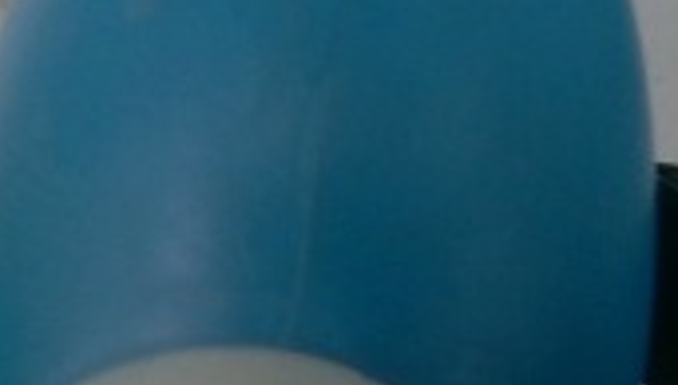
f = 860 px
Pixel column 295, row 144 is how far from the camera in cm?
Approximately 7.0 cm

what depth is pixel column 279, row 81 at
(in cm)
Approximately 7.1 cm

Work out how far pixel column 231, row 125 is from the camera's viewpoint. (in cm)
Approximately 7.0 cm

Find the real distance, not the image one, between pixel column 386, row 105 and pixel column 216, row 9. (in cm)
Approximately 1.6 cm

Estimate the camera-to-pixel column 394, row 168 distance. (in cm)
Approximately 7.2 cm

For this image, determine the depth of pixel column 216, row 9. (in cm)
Approximately 7.2 cm

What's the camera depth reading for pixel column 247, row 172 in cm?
Approximately 6.9 cm

